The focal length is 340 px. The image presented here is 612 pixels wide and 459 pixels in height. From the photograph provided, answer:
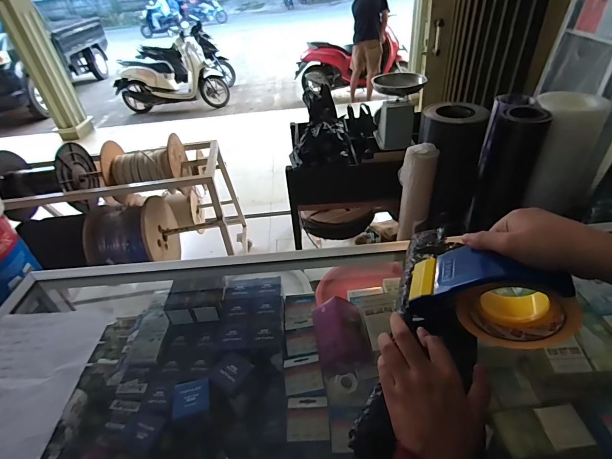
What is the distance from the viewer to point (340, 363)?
1.834ft

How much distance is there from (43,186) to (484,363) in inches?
67.72

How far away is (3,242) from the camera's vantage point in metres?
0.916

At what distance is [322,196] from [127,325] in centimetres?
116.5

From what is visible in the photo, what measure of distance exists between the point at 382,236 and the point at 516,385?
1710mm

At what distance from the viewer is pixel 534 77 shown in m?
2.241

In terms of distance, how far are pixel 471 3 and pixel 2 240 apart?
248.0cm

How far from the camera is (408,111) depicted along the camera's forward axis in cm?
172.4

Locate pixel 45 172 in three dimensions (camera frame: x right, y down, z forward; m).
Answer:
(-1.126, -0.247, 1.457)

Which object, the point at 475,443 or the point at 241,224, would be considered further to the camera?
the point at 241,224

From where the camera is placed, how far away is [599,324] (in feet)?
1.759

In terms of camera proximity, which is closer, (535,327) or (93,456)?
(535,327)

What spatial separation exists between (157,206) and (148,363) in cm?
103.9

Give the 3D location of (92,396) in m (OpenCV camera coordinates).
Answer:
(-0.379, 0.296, 0.598)

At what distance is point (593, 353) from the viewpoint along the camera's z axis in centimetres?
50.1

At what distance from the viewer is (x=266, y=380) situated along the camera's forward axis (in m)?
0.558

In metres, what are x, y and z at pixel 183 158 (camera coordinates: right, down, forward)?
(-0.558, -0.324, 1.535)

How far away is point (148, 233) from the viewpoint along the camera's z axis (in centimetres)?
132.8

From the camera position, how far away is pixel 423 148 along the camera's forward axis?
125.4 centimetres

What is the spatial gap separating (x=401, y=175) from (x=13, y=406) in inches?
51.36

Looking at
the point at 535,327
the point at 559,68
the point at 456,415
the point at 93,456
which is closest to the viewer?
the point at 456,415

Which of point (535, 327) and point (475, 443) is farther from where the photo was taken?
point (535, 327)

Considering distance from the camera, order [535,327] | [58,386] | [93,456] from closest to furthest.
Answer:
[535,327]
[58,386]
[93,456]
